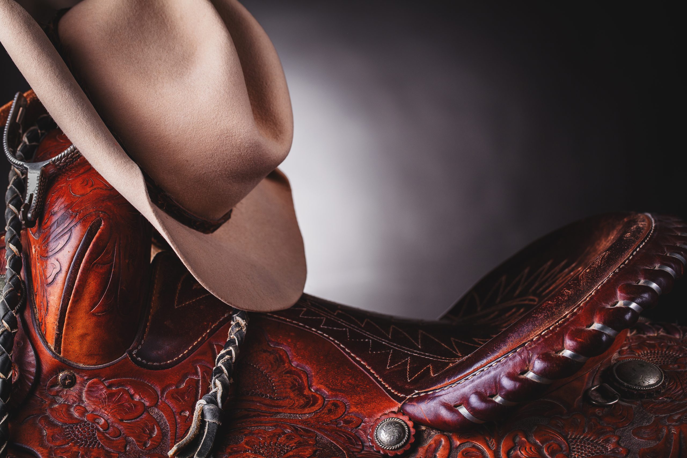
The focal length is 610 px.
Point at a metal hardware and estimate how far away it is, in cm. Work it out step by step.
Position in the image: (637, 377)
Opposite edges: (611, 373), (663, 383)
Span in pixels = √((663 - 611)² + (383 - 373)²) = 53 px
Real span ≈ 4.0 cm
Distance = focal length × real span / span in pixels = 610 × 4.0 / 53 = 46.0 cm
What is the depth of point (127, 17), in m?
0.43
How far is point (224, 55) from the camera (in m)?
0.44
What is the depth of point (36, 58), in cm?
36.5
